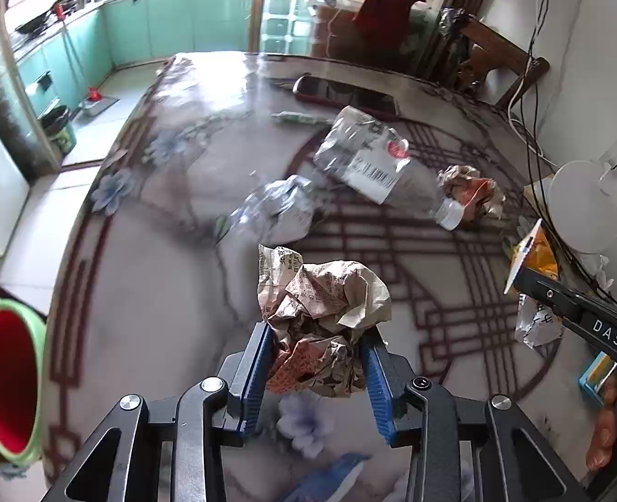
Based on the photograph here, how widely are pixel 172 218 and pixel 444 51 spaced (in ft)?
3.46

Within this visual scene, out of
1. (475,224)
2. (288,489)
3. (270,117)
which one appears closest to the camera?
(288,489)

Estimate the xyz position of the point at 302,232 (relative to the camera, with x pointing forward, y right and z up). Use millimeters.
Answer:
(236, -5, 15)

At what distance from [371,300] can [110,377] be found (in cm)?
21.7

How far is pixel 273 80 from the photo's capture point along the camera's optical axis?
0.41 meters

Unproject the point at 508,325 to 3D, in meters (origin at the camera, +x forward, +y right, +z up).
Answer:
(0.250, 0.225, -0.083)

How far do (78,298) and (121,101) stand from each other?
2.10 meters

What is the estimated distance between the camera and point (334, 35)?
813 millimetres

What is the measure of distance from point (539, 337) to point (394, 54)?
3.711ft

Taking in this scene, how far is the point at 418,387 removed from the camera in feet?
0.24

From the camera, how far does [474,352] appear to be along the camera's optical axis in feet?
0.76

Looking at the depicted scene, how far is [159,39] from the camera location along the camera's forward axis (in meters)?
1.67

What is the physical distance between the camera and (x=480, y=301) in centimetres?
26.0

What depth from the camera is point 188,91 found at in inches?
14.52

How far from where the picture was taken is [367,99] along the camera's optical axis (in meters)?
0.40

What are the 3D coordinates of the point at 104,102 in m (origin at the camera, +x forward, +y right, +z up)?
(1.450, -1.511, 1.095)

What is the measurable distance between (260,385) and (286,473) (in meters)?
0.14

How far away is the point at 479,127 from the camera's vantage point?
46.7 cm

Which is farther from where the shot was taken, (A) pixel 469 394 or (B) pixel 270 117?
(B) pixel 270 117

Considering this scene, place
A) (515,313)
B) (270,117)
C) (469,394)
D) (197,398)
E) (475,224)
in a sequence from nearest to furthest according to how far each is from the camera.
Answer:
(197,398), (469,394), (515,313), (475,224), (270,117)

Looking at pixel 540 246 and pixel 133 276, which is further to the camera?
pixel 133 276

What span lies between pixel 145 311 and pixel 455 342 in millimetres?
284

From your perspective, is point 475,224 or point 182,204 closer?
point 182,204
